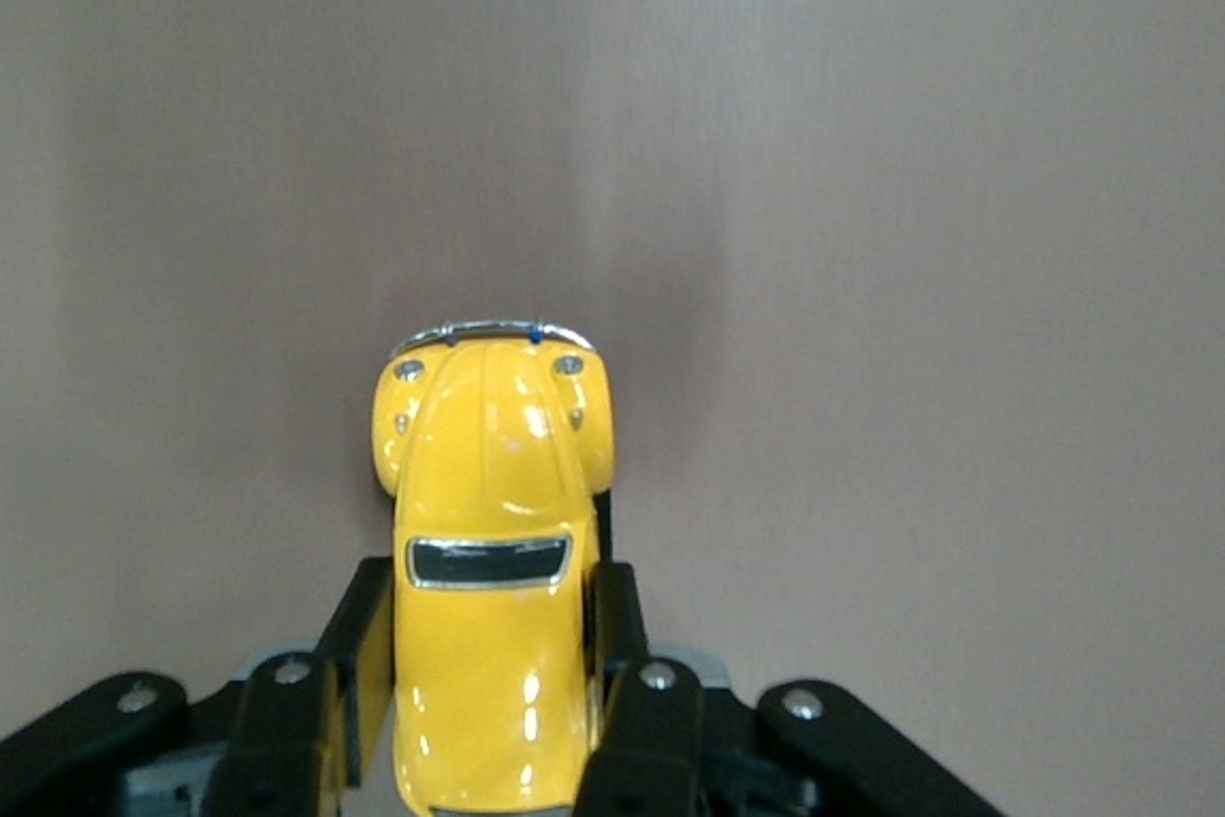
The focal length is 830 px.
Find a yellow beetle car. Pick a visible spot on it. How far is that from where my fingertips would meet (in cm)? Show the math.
Where the fingertips would meet: at (501, 608), depth ≈ 16.4 cm
Yellow beetle car: at (489, 626), depth ≈ 14.2 cm
Ahead = object depth − fingertip depth = 14.2 − 16.4 = -2.2 cm
Right of the fingertips ≈ -0.1 cm
Down from the fingertips ≈ -0.5 cm
Straight-line distance = √(ahead² + right² + down²) = √((-2.2)² + (-0.1)² + (-0.5)²) = 2.3 cm
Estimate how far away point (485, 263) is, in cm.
17.3
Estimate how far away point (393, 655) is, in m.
0.149
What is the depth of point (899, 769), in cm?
9.7
